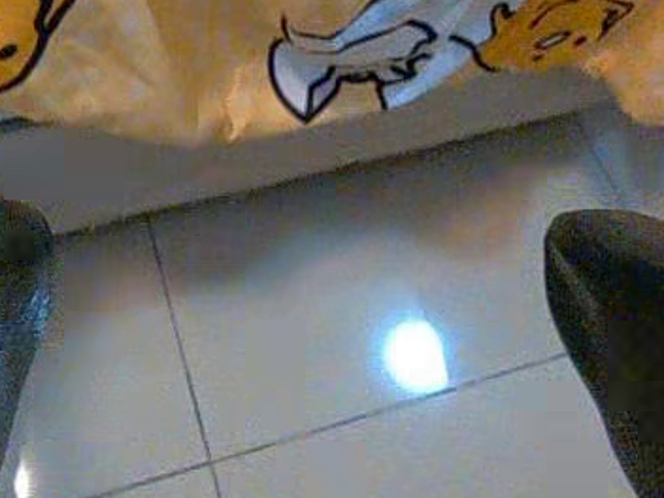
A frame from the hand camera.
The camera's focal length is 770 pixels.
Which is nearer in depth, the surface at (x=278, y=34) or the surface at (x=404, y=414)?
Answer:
The surface at (x=278, y=34)
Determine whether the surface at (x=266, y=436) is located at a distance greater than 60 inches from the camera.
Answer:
No
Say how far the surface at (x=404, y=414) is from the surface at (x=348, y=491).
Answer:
3.7 inches
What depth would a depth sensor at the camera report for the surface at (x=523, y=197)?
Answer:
35.1 inches
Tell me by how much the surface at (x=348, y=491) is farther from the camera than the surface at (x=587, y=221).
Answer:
26.1 inches
